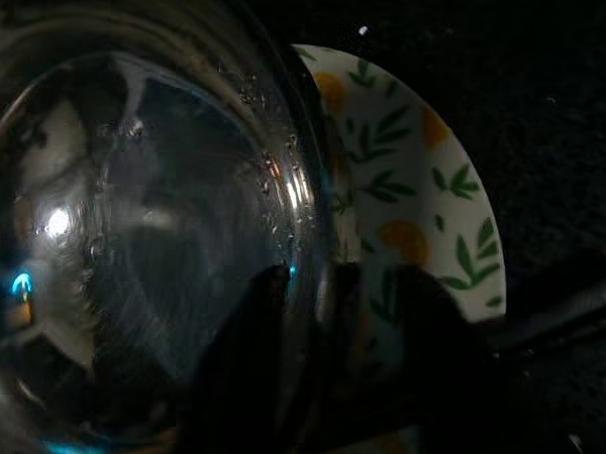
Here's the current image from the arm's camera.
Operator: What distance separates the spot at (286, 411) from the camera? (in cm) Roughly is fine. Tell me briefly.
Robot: The distance between the lens and the spot at (286, 411) is 9 cm.
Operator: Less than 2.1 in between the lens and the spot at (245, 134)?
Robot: No.
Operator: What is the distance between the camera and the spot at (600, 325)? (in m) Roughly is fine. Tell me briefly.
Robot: Measured from the camera, the spot at (600, 325) is 0.12 m away.
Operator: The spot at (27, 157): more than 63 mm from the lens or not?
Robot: Yes.
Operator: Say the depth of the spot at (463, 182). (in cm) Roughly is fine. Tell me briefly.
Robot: From the lens, the spot at (463, 182) is about 13 cm away.
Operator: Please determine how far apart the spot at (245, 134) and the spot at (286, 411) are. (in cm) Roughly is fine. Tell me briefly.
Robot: Taking depth into account, the spot at (245, 134) and the spot at (286, 411) are 7 cm apart.
